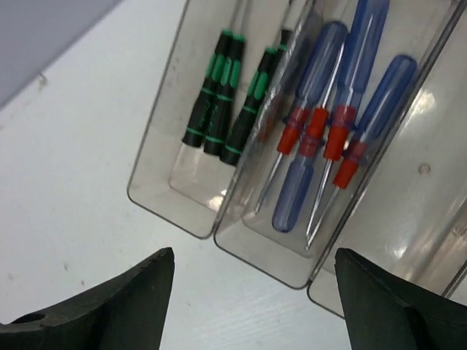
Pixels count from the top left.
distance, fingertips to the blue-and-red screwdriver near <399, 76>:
0.179 m.
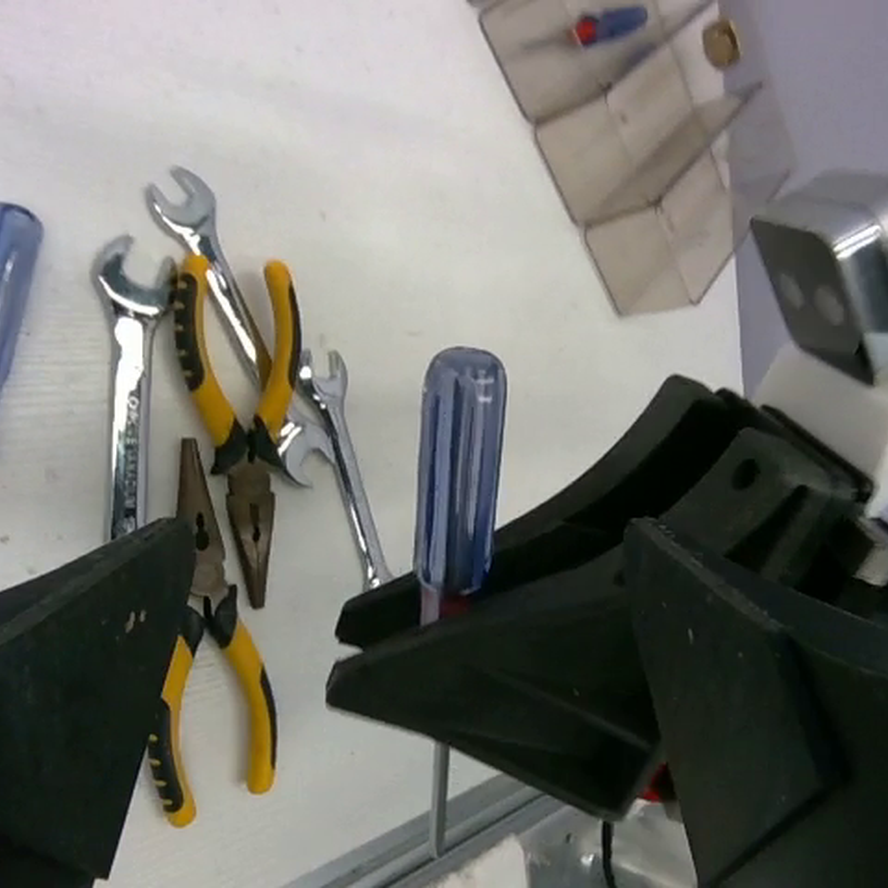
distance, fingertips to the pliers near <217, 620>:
0.200 m.
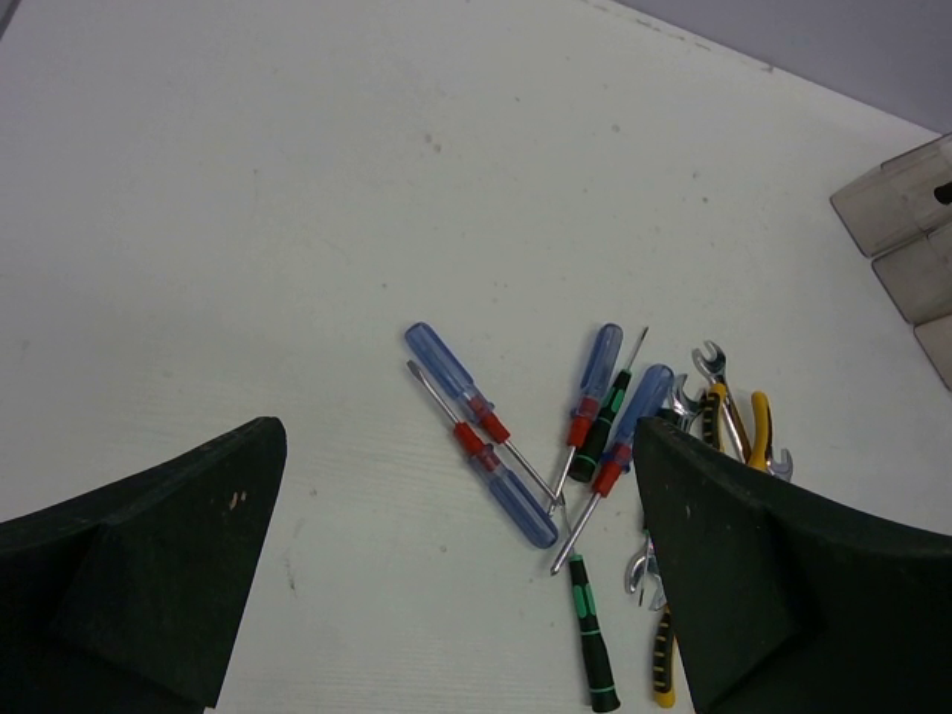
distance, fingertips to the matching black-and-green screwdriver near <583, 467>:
0.283 m.
